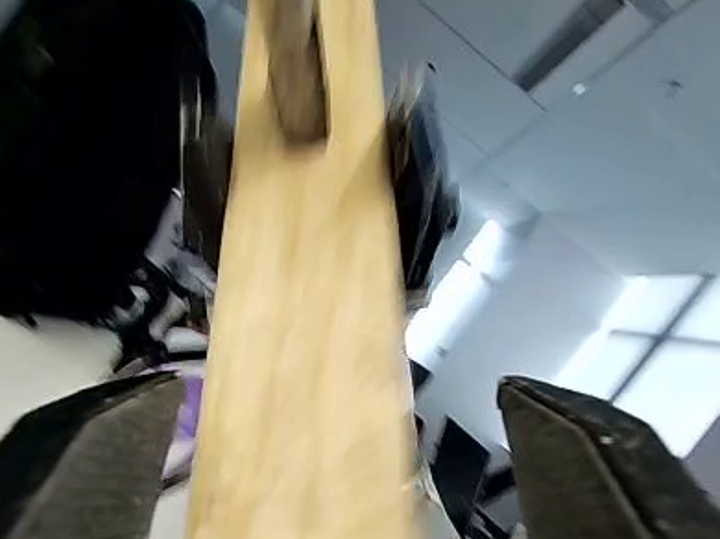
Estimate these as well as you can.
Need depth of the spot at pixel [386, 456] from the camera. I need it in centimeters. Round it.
10 centimeters
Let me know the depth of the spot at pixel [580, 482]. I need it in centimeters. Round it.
7 centimeters
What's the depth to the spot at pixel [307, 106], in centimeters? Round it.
13 centimeters
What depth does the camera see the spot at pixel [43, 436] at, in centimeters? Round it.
7 centimeters
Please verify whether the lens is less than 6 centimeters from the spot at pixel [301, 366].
no
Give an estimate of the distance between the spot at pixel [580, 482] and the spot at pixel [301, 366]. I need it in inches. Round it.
2 inches
